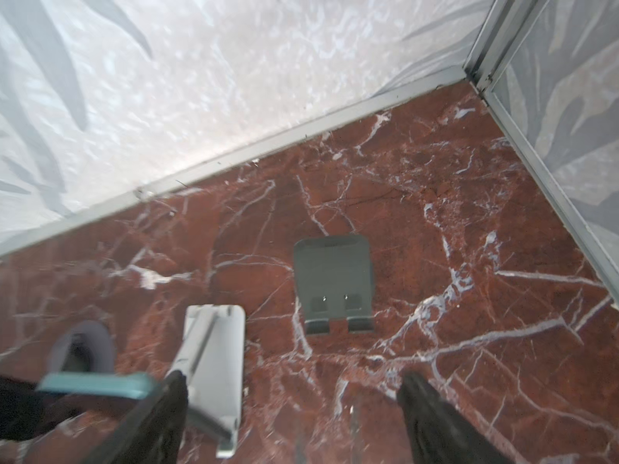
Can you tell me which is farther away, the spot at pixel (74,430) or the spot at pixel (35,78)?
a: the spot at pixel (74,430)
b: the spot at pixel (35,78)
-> a
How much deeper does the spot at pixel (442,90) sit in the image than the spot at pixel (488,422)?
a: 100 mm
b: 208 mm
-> a
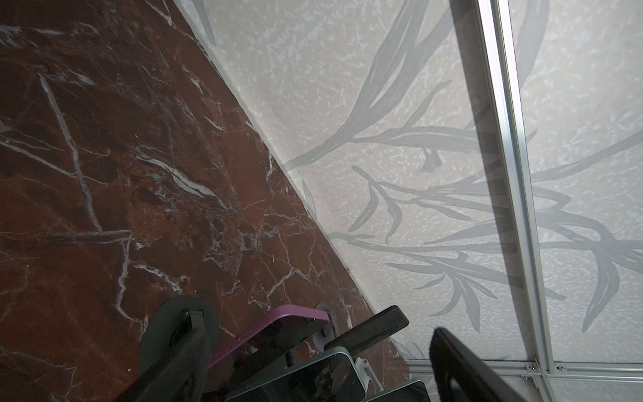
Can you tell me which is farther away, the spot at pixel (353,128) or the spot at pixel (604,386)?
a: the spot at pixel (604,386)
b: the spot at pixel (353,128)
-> a
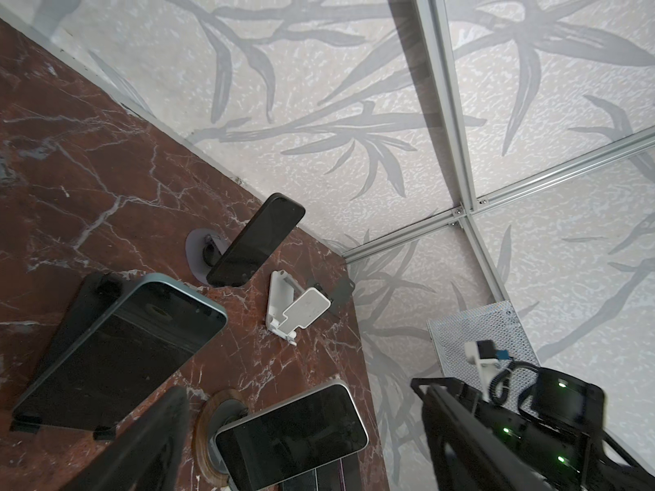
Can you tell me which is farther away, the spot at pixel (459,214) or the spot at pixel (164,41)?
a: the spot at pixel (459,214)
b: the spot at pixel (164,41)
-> a
